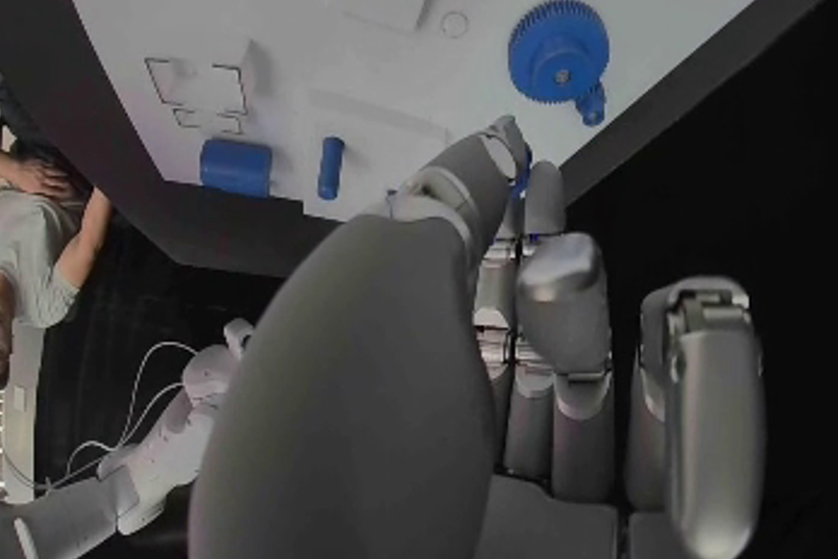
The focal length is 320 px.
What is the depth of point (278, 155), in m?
0.258
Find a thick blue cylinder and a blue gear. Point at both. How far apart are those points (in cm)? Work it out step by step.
Thick blue cylinder: at (244, 169), depth ≈ 23.1 cm
Blue gear: at (559, 51), depth ≈ 14.9 cm
Gap in the image plane ≈ 22.6 cm
Depth gap = 23.1 − 14.9 = 8.2 cm
Straight-line distance = √(gap in the image plane² + depth gap²) = √(22.6² + 8.2²) = 24.0 cm
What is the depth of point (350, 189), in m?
0.280
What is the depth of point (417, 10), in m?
0.146
